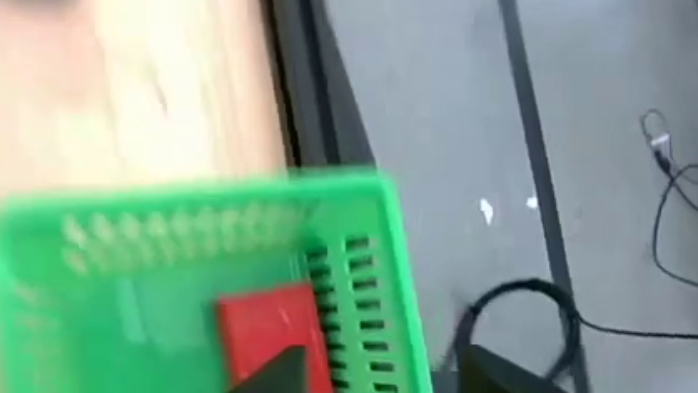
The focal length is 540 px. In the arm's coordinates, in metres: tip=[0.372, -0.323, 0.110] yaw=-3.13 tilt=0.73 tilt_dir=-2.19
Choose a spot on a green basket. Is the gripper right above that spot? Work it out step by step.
Green basket: at (111, 268)
Where the gripper would land: (232, 375)
Error right in the picture ≈ -0.046 m
Error up in the picture ≈ 0.032 m
Picture right, in the arm's axes = (cos(yaw), sin(yaw)) = (cos(-3.13), sin(-3.13)) = (-1.000, -0.012)
Picture up, in the arm's axes = (-sin(yaw), cos(yaw)) = (0.012, -1.000)
Move = error right × picture right + error up × picture up = -0.046 × (-1.000, -0.012) + 0.032 × (0.012, -1.000) = (0.046, -0.031) m
Goal = tip + move = (0.372, -0.323) + (0.046, -0.031) = (0.418, -0.354) m
Distance to move = √(0.046² + (-0.031)²) = 0.055 m
Lined up (within 0.02 m)? 0.055 ≥ 0.02, so no
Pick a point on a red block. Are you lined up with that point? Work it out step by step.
Red block: at (269, 321)
Where the gripper would land: (232, 375)
Error right in the picture ≈ 0.005 m
Error up in the picture ≈ 0.017 m
Picture right, in the arm's axes = (cos(yaw), sin(yaw)) = (cos(-3.13), sin(-3.13)) = (-1.000, -0.012)
Picture up, in the arm's axes = (-sin(yaw), cos(yaw)) = (0.012, -1.000)
Move = error right × picture right + error up × picture up = 0.005 × (-1.000, -0.012) + 0.017 × (0.012, -1.000) = (-0.005, -0.017) m
Goal = tip + move = (0.372, -0.323) + (-0.005, -0.017) = (0.367, -0.340) m
Distance to move = √((-0.005)² + (-0.017)²) = 0.018 m
Lined up (within 0.02 m)? 0.018 < 0.02, so yes
